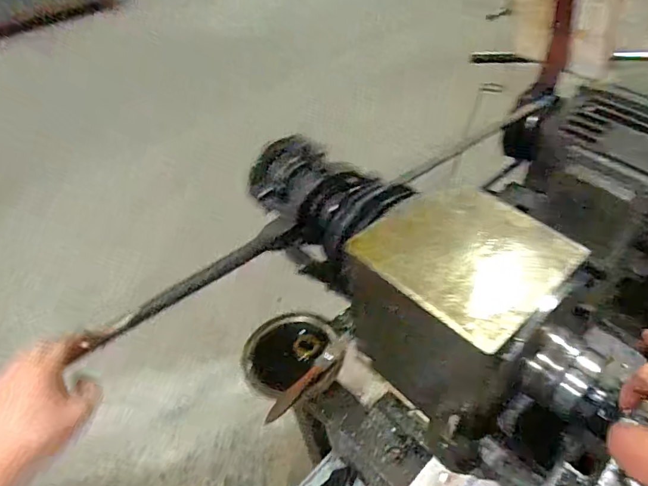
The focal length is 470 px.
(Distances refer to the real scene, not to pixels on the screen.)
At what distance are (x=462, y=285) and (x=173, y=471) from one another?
4.070 feet

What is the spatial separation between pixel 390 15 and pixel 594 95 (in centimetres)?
104.0

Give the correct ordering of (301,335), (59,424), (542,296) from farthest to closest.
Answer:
(301,335), (59,424), (542,296)

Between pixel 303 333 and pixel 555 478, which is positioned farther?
pixel 303 333

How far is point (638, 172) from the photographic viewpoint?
542 millimetres

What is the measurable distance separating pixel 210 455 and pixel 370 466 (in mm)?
903

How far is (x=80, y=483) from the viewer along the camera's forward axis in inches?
52.97

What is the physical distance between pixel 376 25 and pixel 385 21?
0.034m

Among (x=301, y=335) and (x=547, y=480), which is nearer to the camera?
(x=547, y=480)

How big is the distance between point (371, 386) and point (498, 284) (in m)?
0.314

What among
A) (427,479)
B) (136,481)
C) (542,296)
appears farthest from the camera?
(136,481)

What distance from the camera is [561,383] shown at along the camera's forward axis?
38.3 cm

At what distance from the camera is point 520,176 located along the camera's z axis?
74.9 cm

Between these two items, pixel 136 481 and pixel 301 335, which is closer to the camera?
pixel 301 335

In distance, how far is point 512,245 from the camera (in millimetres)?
427

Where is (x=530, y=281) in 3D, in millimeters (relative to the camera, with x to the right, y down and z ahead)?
(183, 34, 397)

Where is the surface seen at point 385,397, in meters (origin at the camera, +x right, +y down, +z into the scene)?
(0.087, 0.215, 0.651)

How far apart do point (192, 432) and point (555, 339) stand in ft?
4.201

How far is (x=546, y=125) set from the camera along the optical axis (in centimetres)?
69.4

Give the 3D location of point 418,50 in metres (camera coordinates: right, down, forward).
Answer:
(0.308, -0.617, 1.506)

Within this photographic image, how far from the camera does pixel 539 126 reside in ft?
2.293

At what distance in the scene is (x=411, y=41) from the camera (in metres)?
1.496

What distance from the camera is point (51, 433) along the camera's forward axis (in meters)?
0.451
